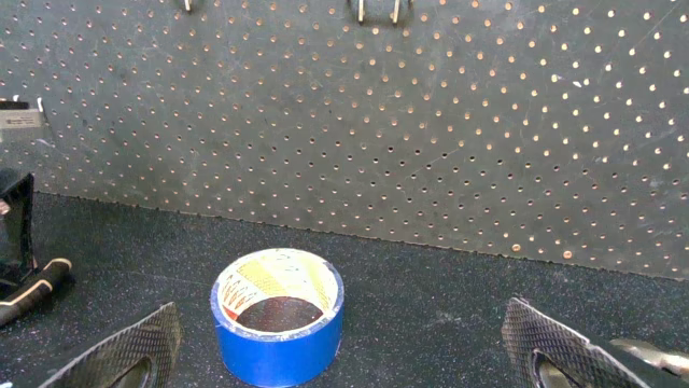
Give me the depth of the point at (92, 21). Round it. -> approx. 13 inches
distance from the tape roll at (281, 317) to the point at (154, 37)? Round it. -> approx. 11 inches
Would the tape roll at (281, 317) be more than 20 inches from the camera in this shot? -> nope
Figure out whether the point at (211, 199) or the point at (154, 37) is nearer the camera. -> the point at (154, 37)
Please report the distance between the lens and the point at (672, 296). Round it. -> approx. 13 inches
